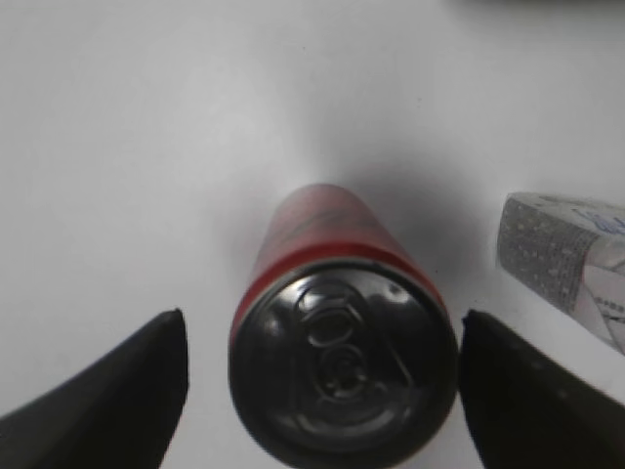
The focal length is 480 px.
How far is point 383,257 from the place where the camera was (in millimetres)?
114

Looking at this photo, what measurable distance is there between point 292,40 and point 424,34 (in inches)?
2.58

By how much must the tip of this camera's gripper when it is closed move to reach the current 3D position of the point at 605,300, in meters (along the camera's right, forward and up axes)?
(0.101, 0.050, 0.003)

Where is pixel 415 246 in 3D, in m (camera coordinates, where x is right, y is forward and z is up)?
(0.055, 0.258, -0.015)

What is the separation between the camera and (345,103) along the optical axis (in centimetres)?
24.4

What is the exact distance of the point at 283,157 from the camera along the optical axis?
0.811 ft

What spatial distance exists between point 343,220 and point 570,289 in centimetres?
10.2

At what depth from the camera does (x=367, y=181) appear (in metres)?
0.25

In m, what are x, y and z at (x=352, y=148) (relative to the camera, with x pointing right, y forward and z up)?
(0.020, 0.248, 0.036)

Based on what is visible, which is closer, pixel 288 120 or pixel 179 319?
pixel 179 319

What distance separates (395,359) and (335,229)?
0.04m

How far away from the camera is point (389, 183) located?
0.826ft

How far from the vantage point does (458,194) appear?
0.25m

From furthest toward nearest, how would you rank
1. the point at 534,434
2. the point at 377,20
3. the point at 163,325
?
the point at 377,20, the point at 163,325, the point at 534,434

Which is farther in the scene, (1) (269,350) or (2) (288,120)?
(2) (288,120)

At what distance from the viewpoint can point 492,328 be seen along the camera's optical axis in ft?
0.35

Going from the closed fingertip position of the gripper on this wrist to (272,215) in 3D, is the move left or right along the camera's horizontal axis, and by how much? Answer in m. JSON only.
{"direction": "left", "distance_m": 0.023}

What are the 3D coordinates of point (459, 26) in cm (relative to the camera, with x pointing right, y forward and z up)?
(7.3, 24.0, 9.5)

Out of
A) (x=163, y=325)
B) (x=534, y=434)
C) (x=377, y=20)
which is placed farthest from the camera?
(x=377, y=20)

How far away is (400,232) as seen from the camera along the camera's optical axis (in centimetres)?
25.6

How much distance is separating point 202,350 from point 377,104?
0.16m

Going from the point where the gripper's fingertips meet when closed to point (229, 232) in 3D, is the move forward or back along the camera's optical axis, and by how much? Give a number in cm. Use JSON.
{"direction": "forward", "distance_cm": 13.2}

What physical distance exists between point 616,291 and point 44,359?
27.0cm

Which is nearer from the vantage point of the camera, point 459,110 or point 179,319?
point 179,319

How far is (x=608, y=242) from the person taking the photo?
174mm

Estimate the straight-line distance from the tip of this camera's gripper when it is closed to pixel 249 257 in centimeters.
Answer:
14.0

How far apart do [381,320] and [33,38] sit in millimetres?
223
